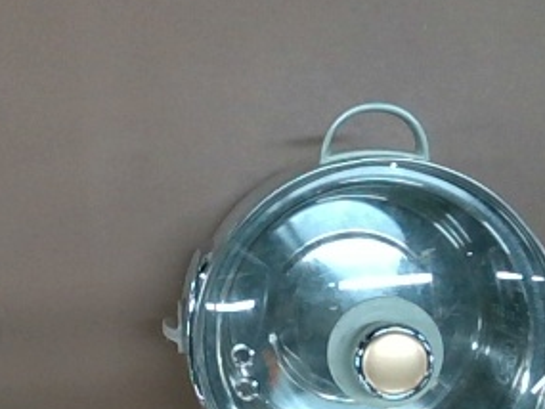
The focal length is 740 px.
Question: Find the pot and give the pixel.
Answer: x=377, y=354

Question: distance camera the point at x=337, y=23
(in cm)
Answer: approximately 61.0 cm

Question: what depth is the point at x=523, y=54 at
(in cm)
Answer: approximately 61.7 cm

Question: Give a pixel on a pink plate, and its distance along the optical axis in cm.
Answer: I can't answer that: there isn't a pink plate in the photo.

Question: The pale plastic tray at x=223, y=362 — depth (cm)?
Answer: There isn't a pale plastic tray in this view.

